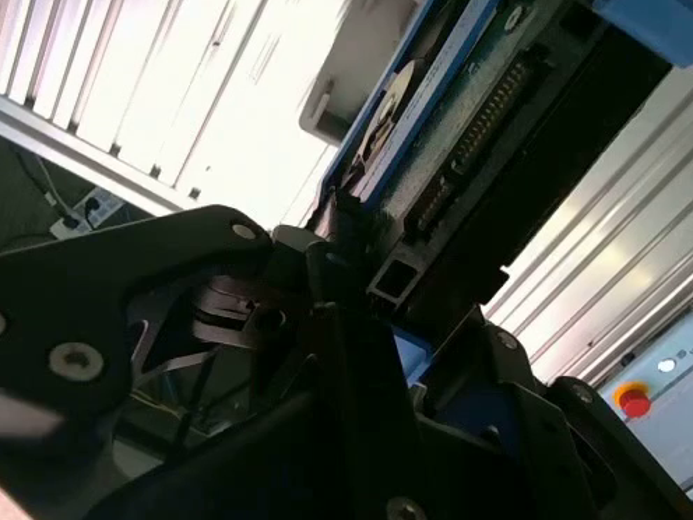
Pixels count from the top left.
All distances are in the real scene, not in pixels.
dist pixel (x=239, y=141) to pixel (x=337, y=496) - 0.464 m.
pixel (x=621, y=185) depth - 0.504 m.
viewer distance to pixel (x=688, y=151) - 0.485 m.
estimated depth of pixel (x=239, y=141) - 0.504 m.
